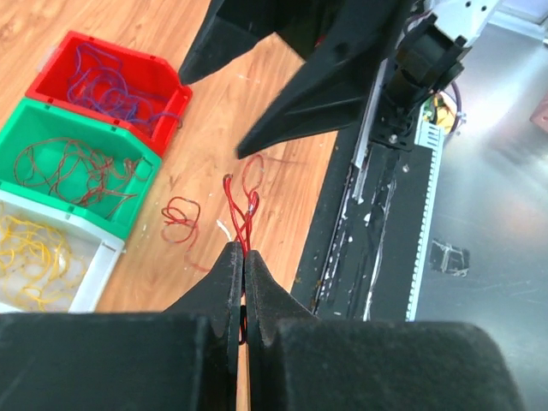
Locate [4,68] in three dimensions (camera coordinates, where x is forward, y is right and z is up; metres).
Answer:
(0.532, -0.413, 0.211)

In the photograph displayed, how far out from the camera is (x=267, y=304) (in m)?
0.088

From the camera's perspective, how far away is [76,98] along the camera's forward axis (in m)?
0.515

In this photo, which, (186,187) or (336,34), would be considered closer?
(336,34)

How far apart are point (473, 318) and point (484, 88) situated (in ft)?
1.337

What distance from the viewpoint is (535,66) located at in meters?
0.723

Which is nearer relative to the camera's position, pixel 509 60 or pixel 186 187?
pixel 186 187

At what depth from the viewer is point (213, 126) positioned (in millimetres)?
558

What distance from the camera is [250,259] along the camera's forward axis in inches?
5.04

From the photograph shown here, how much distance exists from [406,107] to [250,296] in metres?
0.577

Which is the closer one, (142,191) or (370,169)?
(142,191)

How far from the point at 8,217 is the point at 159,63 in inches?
11.01

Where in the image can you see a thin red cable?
(250,208)

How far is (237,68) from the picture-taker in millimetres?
606

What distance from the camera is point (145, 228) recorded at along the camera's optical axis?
484mm

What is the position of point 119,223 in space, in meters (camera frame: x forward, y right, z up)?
(0.436, -0.189, -0.023)

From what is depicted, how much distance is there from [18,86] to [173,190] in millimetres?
290

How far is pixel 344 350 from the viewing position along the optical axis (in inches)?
1.32
